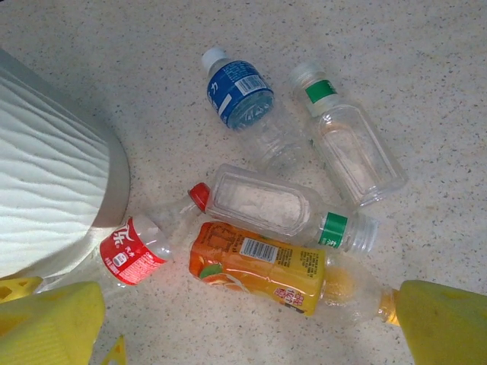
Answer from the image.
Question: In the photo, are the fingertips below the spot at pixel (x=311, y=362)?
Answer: No

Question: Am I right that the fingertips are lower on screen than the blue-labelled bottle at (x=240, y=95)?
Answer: Yes

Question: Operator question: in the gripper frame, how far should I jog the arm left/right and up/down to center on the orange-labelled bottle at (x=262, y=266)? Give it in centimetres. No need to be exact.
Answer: right: 1 and down: 11

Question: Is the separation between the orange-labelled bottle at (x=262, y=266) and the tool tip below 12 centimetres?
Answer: No

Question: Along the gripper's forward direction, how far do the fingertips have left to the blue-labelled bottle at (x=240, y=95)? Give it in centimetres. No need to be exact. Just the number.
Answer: 24

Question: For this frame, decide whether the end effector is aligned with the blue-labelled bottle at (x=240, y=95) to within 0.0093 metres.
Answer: No

